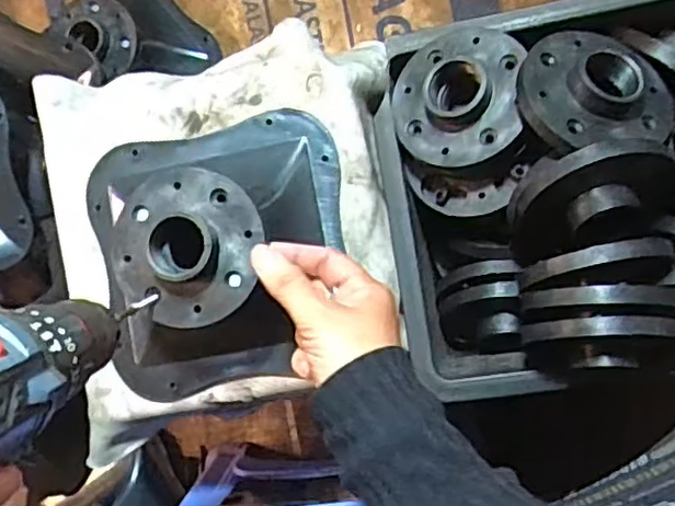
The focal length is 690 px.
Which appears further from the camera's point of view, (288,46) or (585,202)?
(288,46)

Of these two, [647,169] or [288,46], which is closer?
[647,169]

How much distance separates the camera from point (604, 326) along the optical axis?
408mm

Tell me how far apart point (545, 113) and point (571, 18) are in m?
0.108

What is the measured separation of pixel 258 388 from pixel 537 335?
0.635 ft

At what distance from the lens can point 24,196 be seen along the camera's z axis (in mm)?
667

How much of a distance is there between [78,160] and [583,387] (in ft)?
1.523

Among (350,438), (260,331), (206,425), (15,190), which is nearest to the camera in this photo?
(350,438)

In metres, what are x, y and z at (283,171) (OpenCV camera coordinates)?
(-0.038, -0.057, 0.479)

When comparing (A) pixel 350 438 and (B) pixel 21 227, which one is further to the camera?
(B) pixel 21 227

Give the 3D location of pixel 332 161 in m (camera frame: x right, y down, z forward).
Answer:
(-0.003, -0.064, 0.483)

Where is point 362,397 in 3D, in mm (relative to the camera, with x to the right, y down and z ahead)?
(12, 72, 346)

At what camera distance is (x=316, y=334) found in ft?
1.217

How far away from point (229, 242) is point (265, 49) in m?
0.177

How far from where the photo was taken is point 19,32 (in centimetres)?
70.3

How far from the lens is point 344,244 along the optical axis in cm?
47.7

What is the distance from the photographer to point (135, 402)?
493mm

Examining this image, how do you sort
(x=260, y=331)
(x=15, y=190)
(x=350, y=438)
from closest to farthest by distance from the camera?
(x=350, y=438) → (x=260, y=331) → (x=15, y=190)

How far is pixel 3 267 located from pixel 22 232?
39 mm

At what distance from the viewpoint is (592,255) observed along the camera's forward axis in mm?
402

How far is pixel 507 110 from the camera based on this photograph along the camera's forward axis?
44.1 centimetres

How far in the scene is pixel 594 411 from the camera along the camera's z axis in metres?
0.598

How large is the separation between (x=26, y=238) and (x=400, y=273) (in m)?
0.394
